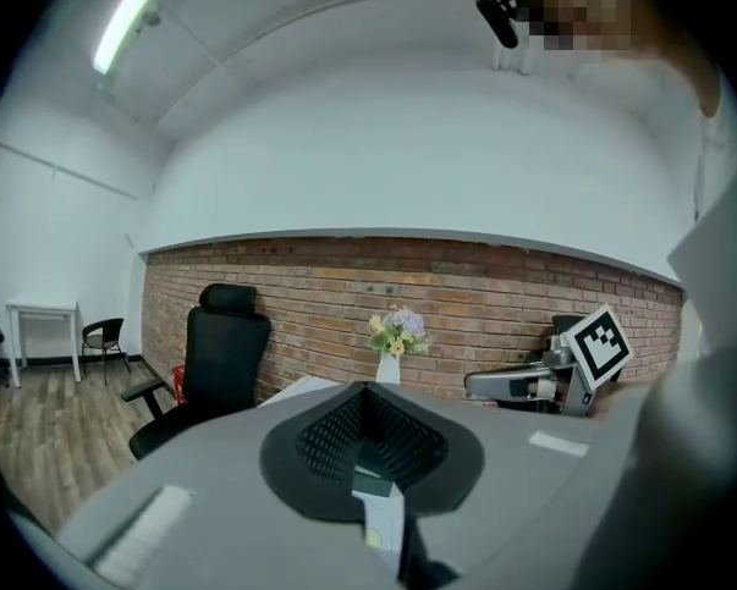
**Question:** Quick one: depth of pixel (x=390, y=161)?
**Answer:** Pixel (x=390, y=161) sits about 68.0 cm away.

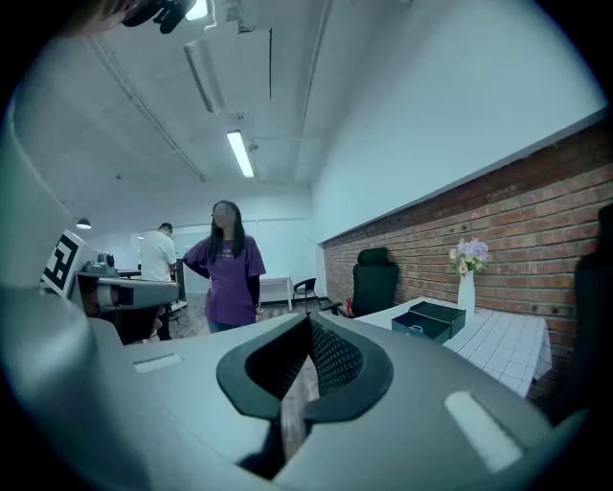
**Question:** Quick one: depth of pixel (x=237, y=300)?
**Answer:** Pixel (x=237, y=300) sits about 84.6 cm away.

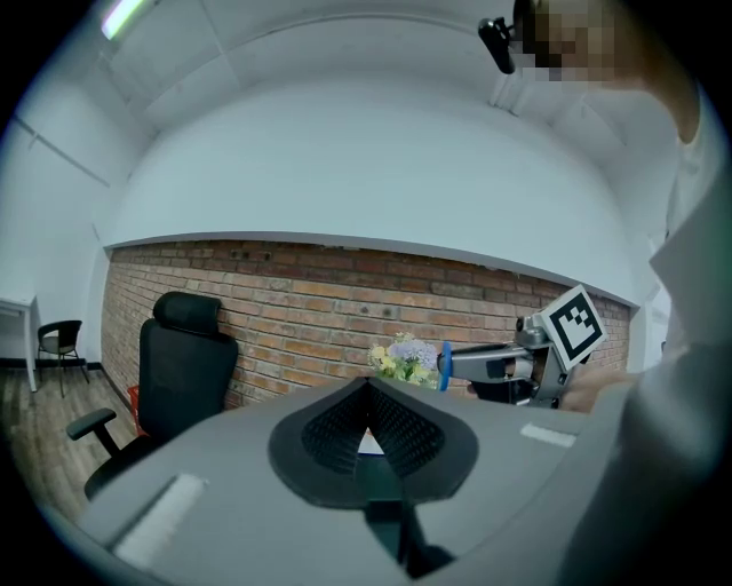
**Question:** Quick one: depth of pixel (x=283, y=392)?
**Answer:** Pixel (x=283, y=392) sits about 59.1 cm away.

